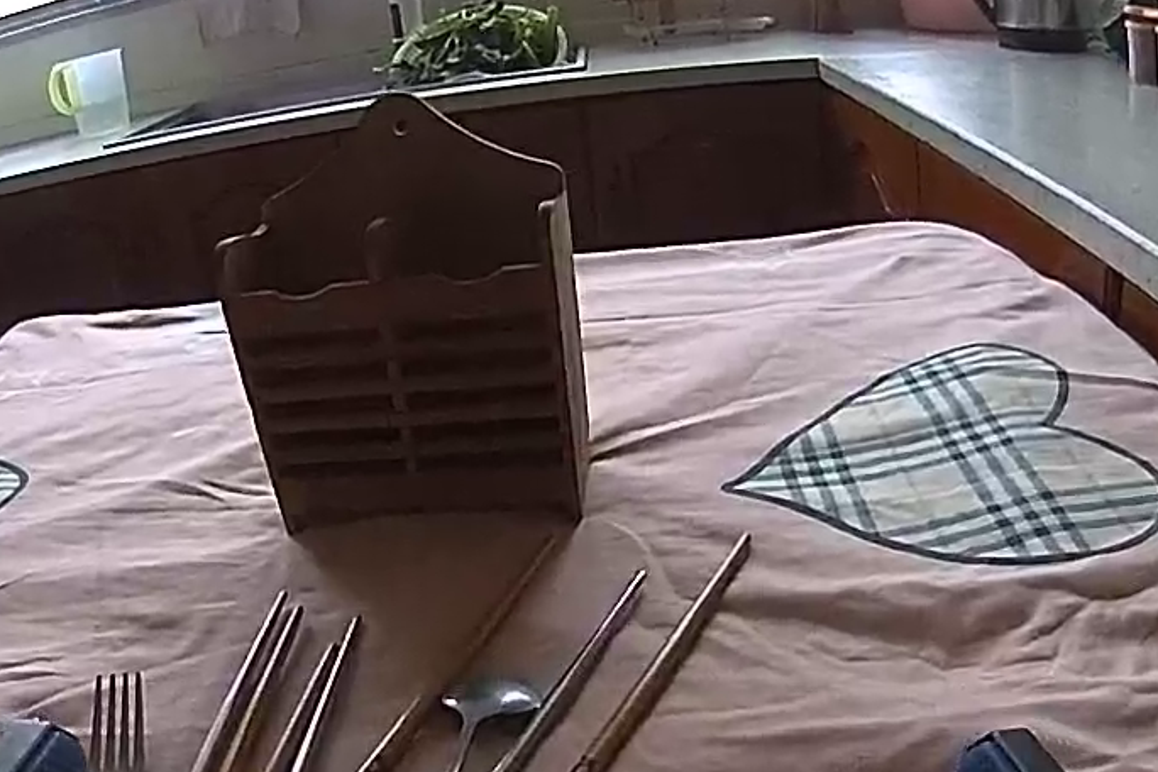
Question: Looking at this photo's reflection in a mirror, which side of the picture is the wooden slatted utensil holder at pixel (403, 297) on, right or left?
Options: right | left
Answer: right

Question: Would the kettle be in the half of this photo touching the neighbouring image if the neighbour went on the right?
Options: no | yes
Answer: yes

